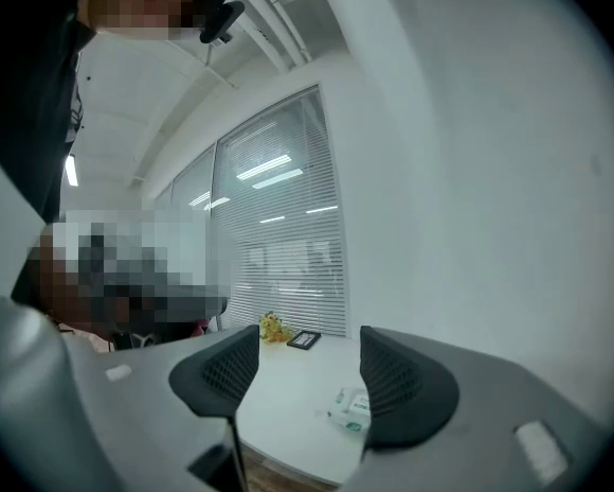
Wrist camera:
How far away does the point at (249, 321) sit from the point where this was shot?
Answer:
109.8 centimetres
distance from camera to the point at (281, 181)?
Answer:
101.0 centimetres
The point at (194, 175) vs the point at (426, 235): how much deeper into the scene is the first?
Answer:
96.8 centimetres
Distance of the point at (348, 181) from the lens?
Answer:
79.2 centimetres
